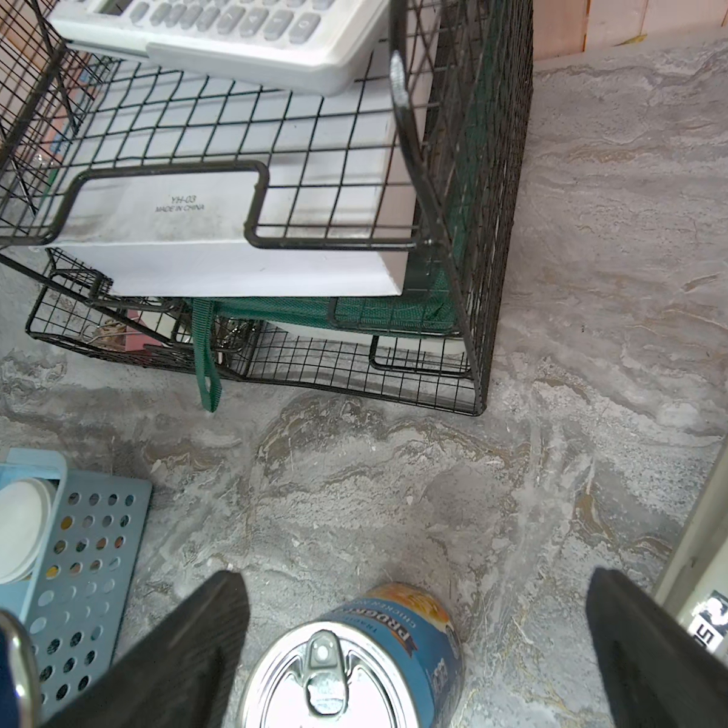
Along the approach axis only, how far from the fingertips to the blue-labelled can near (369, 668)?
The blue-labelled can near (369, 668): 0.039 meters.
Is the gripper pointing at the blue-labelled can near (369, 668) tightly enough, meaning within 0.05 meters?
Nope
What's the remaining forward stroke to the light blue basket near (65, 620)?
Close to 0.115 meters.
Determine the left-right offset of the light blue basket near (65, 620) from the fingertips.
From here, 0.252 meters to the left.
